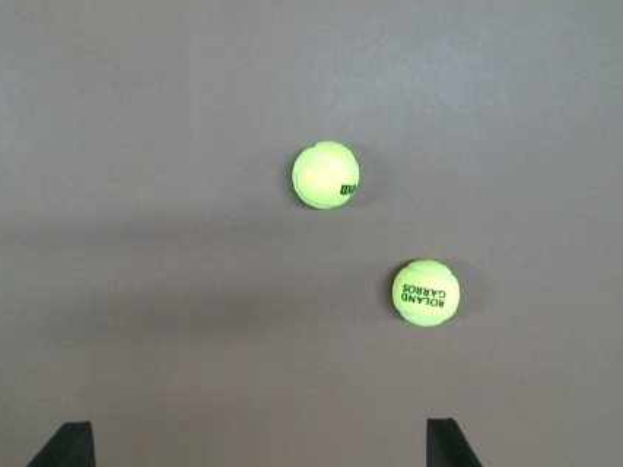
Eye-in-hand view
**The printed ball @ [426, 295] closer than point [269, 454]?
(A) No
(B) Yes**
B

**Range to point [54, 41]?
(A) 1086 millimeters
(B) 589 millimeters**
B

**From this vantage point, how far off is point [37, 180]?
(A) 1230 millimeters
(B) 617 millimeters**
B

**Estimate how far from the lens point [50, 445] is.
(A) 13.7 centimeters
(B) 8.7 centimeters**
A

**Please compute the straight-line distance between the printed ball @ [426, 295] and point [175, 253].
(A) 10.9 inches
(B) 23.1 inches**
A

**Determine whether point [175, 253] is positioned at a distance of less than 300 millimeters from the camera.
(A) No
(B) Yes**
A

